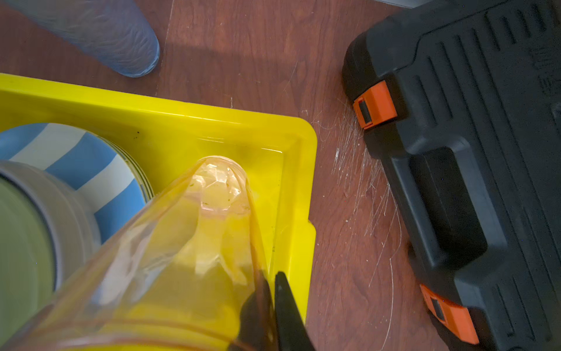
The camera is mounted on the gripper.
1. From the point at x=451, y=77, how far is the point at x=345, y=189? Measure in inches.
Roughly 5.8in in a straight line.
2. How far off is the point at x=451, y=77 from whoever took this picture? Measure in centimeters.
Depth: 18.5cm.
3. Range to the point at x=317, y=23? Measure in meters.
Roughly 0.263m from the viewpoint.
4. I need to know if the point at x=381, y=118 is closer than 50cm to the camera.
Yes
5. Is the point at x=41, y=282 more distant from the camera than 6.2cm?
Yes
